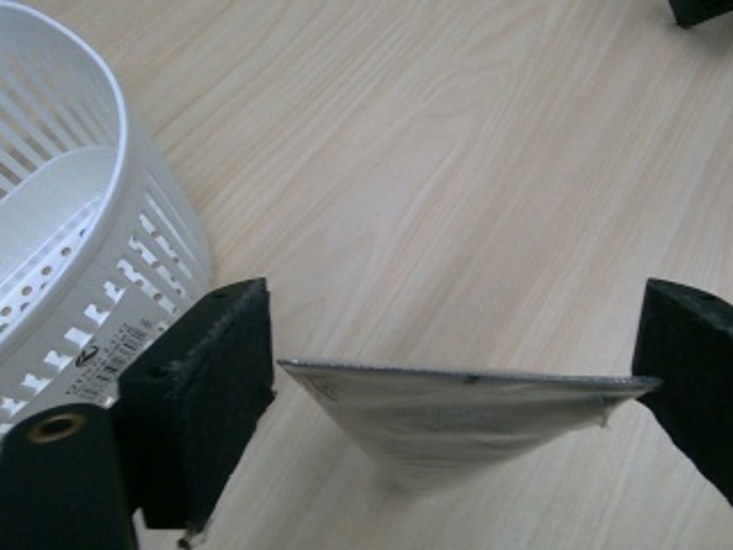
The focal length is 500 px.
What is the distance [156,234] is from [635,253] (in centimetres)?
21.8

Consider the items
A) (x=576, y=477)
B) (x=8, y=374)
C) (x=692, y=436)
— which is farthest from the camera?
(x=576, y=477)

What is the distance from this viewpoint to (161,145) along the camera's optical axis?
28.0 centimetres

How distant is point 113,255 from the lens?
15.3cm

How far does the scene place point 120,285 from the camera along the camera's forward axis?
16.1 cm

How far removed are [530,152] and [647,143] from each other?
68 mm

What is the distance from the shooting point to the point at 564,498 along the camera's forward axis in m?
0.200

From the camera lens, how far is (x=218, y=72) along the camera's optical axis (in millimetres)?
300

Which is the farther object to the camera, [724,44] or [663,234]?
[724,44]

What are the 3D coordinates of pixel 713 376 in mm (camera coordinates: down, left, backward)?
(16, -56, -75)

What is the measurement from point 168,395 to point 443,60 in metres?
0.280

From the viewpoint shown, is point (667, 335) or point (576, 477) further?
point (576, 477)

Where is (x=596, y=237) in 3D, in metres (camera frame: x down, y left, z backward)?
(-0.019, -0.118, -0.245)

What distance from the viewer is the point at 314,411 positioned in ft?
0.718

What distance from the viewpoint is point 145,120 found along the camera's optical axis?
288mm

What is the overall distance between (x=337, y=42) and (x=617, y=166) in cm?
18.1

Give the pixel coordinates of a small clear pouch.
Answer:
[452,418]

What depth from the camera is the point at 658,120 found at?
272 millimetres
